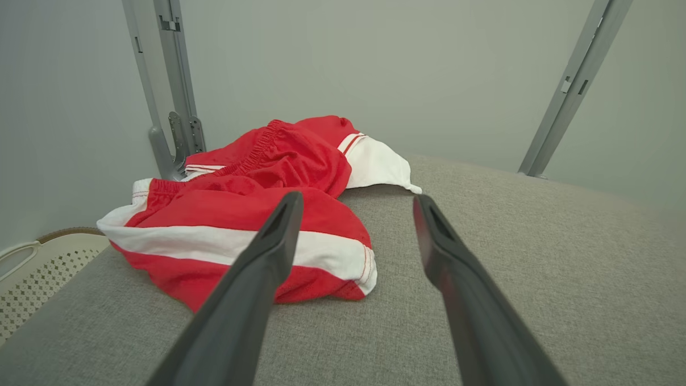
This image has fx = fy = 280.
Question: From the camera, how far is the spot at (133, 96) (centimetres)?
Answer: 64.9

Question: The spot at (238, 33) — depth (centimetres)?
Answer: 67.5

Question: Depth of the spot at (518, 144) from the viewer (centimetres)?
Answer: 68.8

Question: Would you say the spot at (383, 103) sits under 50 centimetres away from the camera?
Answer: no

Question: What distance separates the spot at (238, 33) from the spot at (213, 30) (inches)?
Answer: 2.7

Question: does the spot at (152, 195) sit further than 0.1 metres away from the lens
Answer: yes

